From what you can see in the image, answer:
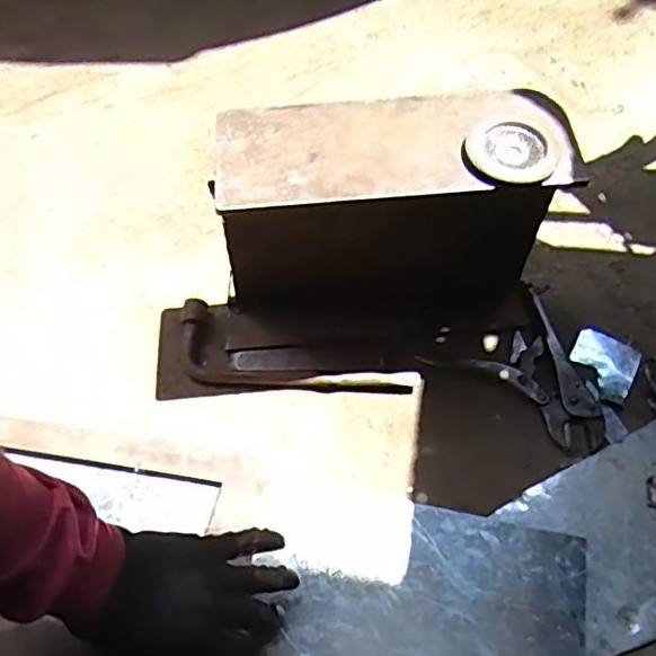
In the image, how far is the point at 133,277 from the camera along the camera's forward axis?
85.2cm

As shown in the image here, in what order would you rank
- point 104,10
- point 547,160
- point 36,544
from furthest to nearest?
1. point 104,10
2. point 547,160
3. point 36,544

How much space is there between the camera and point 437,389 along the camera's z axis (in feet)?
2.420

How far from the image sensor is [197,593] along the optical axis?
520 mm

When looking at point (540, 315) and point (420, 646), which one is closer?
point (420, 646)

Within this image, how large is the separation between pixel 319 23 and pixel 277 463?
2.479 ft

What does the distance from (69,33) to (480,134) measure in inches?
32.78

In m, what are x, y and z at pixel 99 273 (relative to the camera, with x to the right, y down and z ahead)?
(-0.296, -0.071, 0.840)

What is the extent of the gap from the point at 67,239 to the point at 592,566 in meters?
0.711

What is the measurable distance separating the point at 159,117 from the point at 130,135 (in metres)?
0.052

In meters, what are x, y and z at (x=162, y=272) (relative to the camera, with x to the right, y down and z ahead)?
(-0.219, -0.074, 0.858)

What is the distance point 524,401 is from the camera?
72.1cm

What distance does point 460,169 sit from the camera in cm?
56.8

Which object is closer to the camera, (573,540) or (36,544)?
(36,544)

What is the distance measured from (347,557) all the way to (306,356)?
23.2 cm

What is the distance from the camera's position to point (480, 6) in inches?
44.08

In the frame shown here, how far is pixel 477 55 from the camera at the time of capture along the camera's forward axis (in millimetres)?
1055

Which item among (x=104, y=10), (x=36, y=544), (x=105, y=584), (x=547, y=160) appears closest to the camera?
(x=36, y=544)

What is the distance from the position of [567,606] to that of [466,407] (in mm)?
220

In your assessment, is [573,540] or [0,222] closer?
[573,540]

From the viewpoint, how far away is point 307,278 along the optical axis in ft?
2.398

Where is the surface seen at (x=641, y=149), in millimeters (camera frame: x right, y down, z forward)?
(455, -259, 937)

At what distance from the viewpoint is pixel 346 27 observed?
3.521ft
